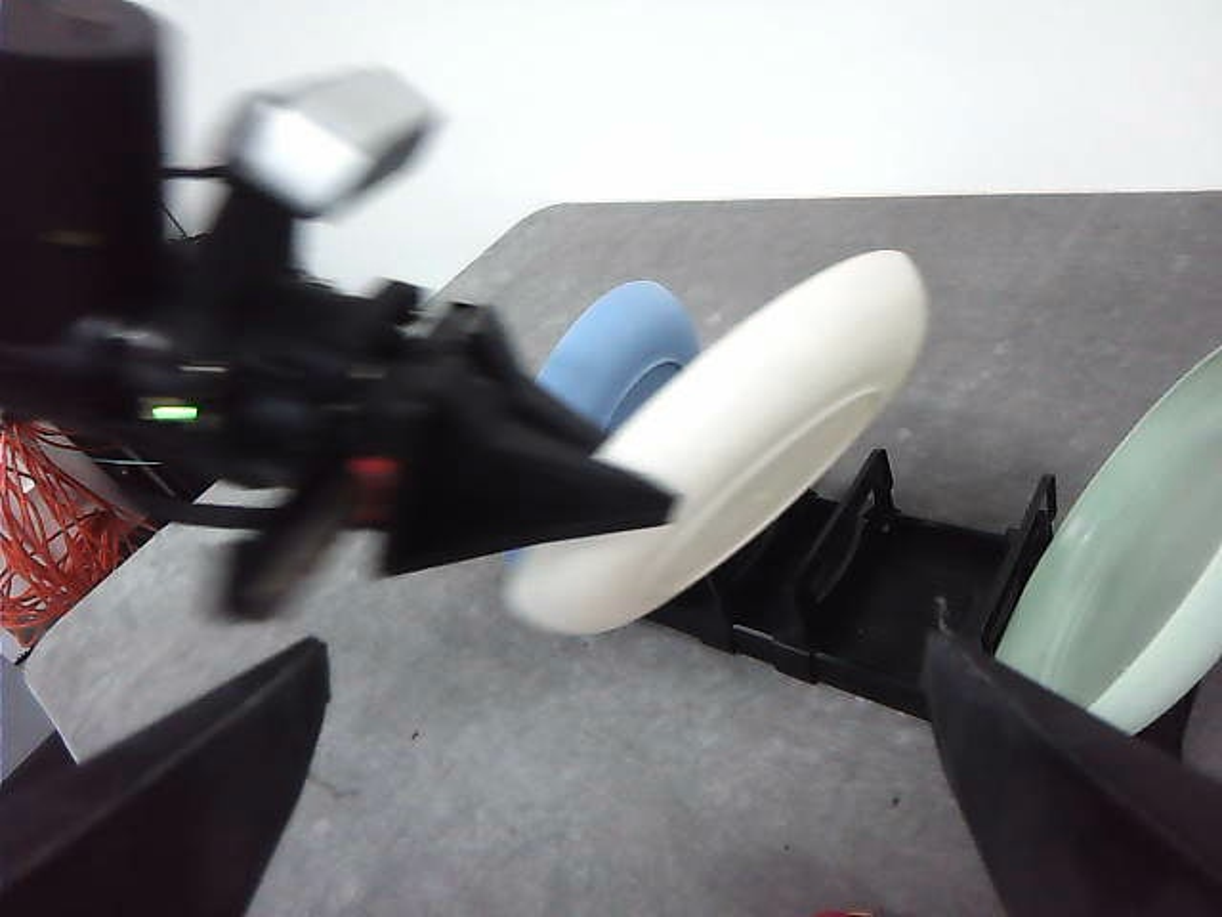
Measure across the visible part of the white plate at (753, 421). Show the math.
True size ≈ 17.9 cm
Edge pixels: (529, 621), (919, 275)
Size in the image = √((919 - 529)² + (621 - 275)²) = 521 px
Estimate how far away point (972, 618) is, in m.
0.45
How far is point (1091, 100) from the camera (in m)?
0.65
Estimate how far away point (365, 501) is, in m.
0.26
